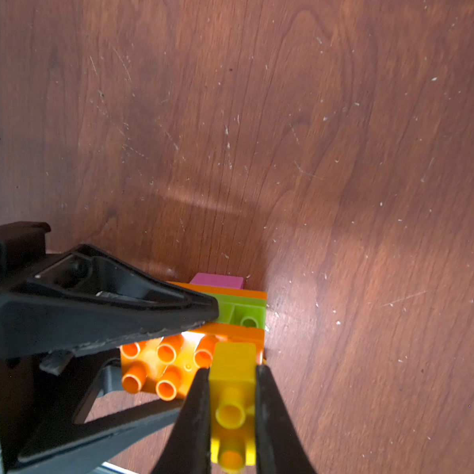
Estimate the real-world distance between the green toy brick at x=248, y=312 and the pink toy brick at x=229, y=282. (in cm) approx. 3.2 centimeters
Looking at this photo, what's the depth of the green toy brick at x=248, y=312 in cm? approx. 13.7 centimeters
